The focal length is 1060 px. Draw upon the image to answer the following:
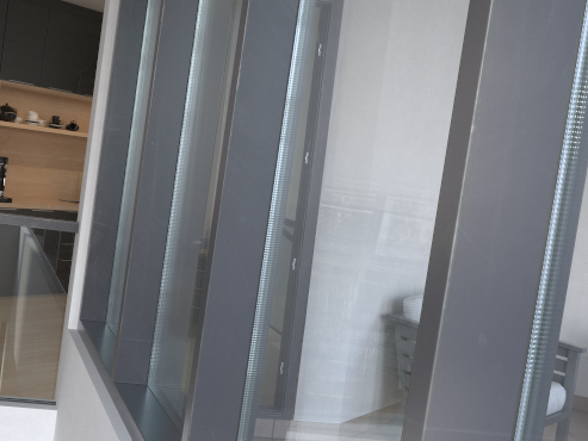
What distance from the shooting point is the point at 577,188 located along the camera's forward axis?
1310 mm

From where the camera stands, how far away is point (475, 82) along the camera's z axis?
1323 millimetres

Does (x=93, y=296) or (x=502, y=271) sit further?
(x=93, y=296)

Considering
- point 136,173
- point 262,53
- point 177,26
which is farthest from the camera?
point 136,173

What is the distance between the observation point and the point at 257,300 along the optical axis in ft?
8.36

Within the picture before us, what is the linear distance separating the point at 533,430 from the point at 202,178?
6.88 feet

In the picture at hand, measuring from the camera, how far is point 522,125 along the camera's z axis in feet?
4.39

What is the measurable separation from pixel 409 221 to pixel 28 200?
843 centimetres

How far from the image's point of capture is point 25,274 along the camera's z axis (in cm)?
495

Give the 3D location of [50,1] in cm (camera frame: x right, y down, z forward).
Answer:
(-216, -194, 927)

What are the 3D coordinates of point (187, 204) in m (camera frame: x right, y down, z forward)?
(-0.35, -0.05, 3.47)

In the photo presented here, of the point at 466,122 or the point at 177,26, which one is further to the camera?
the point at 177,26

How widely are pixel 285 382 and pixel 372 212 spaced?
20.7 inches

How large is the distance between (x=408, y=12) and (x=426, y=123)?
0.80 feet

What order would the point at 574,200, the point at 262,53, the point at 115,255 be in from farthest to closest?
the point at 115,255
the point at 262,53
the point at 574,200

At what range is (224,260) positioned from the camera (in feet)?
8.26

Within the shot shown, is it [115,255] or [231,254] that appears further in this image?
[115,255]

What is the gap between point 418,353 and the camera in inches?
54.3

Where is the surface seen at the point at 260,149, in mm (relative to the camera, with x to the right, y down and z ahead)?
(-80, -168, 2518)

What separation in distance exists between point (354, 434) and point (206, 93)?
175 cm

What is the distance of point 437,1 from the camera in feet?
5.82

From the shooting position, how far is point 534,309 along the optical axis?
1363 mm

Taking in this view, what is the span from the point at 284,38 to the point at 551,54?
124cm
